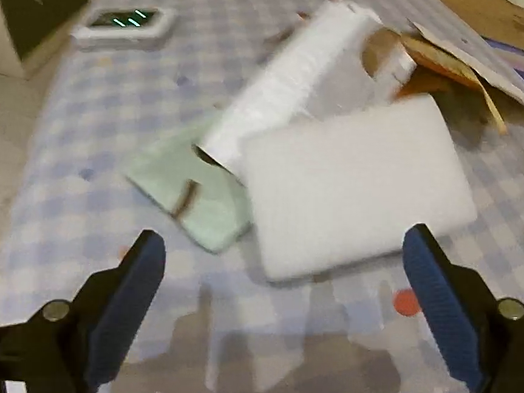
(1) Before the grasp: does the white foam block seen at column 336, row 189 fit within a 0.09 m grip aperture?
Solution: Yes.
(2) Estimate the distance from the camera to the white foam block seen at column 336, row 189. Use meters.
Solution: 0.169 m.
